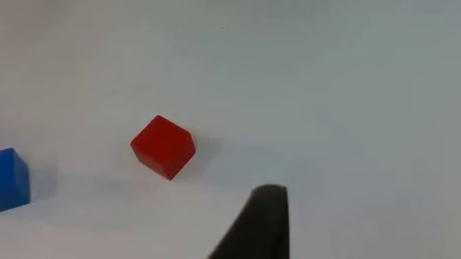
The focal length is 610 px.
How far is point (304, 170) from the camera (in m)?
0.43
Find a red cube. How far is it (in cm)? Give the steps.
Pixel: (163, 146)
Edges: (145, 128), (185, 165)
Apparent size = √((185 − 145)² + (165 − 128)²) = 54 px
True size ≈ 3.9 cm
Depth = focal length × true size ÷ apparent size = 610 × 3.9 ÷ 54 = 44.1 cm
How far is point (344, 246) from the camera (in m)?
0.39
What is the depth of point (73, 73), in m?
0.49
